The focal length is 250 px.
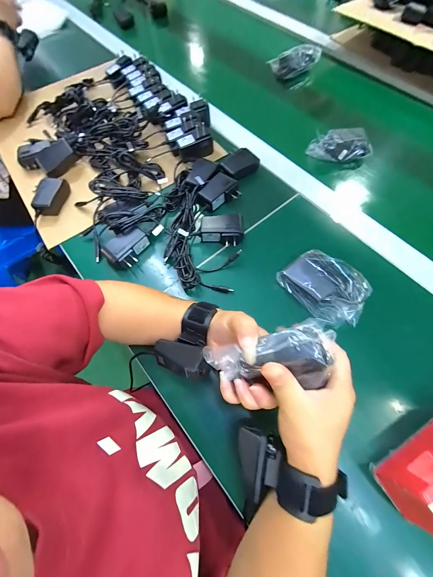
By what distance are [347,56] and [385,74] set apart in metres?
0.118

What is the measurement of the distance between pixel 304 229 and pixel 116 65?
597 mm

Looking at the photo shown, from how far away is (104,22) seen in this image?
811 mm

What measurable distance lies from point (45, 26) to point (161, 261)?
97.2 cm

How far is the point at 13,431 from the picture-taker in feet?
0.522

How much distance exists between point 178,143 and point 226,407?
0.474 m

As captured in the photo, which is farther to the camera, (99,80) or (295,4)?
(295,4)

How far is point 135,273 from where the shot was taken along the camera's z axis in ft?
1.358

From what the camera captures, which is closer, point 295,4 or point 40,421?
point 40,421

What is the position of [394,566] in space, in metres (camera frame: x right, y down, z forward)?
(0.568, 0.890, 0.787)

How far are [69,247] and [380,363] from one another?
569mm

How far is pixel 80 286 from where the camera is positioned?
30.0cm

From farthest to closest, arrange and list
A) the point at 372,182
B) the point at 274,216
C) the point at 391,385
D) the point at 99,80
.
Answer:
the point at 372,182 > the point at 99,80 > the point at 274,216 > the point at 391,385

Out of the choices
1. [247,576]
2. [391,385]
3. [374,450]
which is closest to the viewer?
[247,576]

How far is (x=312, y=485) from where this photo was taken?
0.650ft

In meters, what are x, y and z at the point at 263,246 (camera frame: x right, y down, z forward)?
(0.085, -0.077, 0.450)

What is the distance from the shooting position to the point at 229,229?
39.8cm

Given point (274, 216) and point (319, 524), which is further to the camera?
point (274, 216)

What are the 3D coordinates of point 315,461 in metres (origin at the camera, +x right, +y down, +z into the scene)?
(0.081, 0.141, 0.201)

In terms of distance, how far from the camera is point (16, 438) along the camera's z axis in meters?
0.159

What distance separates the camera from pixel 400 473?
256mm

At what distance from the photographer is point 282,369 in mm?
201

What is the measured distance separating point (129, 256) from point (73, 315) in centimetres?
15.8
